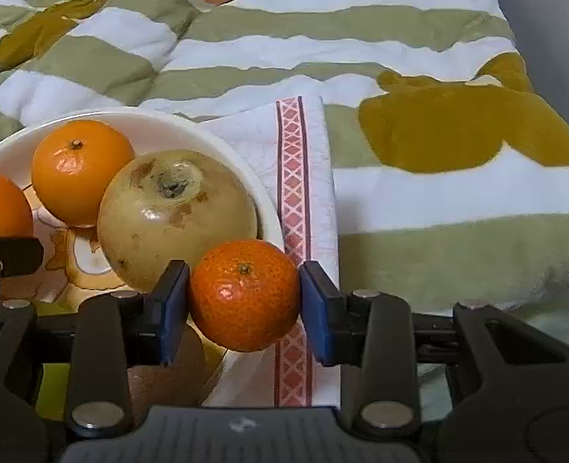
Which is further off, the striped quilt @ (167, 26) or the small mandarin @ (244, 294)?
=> the striped quilt
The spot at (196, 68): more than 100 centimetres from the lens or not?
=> no
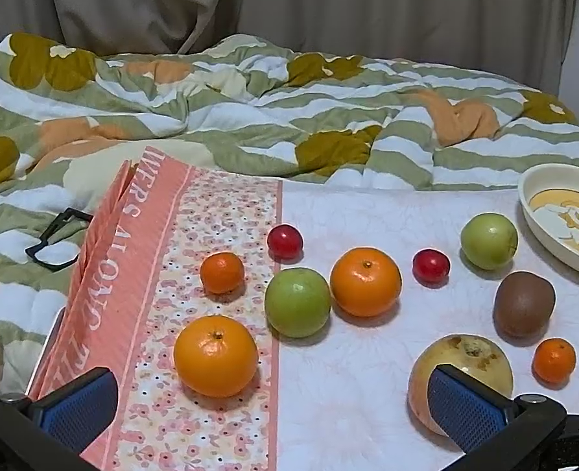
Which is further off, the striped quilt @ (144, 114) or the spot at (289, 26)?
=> the spot at (289, 26)
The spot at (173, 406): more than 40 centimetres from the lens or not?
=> no
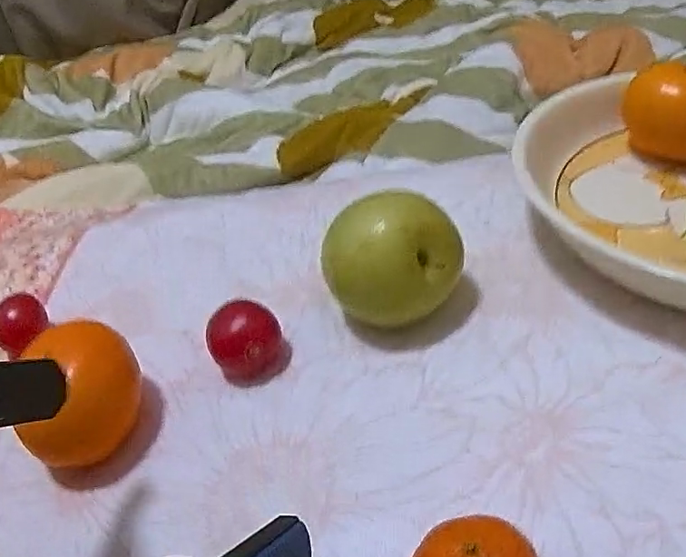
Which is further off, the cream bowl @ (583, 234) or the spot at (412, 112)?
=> the spot at (412, 112)
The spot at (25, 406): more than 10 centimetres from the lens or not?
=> yes
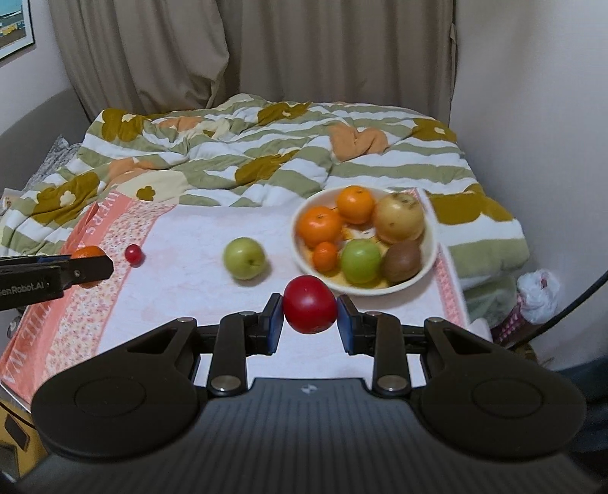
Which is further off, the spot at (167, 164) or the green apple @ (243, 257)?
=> the spot at (167, 164)
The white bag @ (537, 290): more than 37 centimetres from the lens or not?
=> yes
